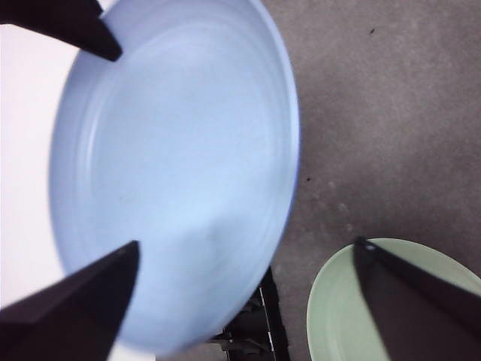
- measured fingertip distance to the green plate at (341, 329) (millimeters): 268
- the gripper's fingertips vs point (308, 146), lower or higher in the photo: lower
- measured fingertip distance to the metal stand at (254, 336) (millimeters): 347
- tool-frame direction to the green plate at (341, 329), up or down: down
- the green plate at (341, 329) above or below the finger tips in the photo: below
